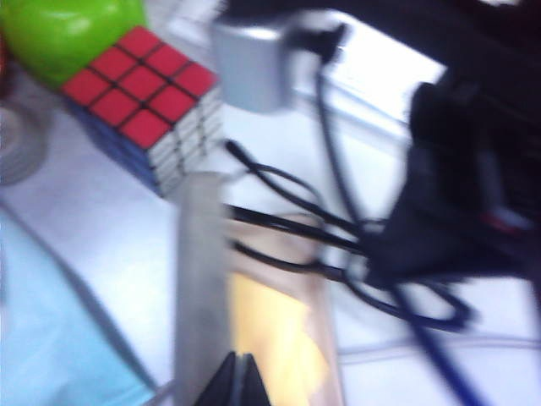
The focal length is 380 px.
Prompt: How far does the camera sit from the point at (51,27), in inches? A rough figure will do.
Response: about 8in

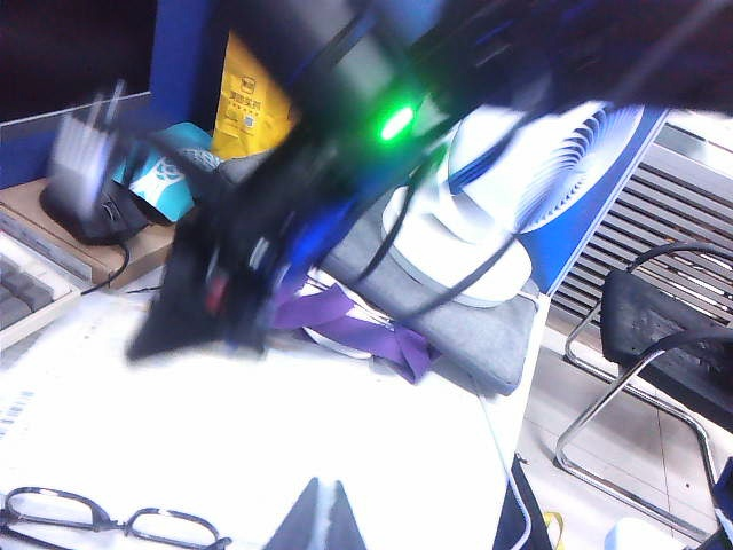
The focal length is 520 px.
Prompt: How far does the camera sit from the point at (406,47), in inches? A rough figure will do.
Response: about 9in

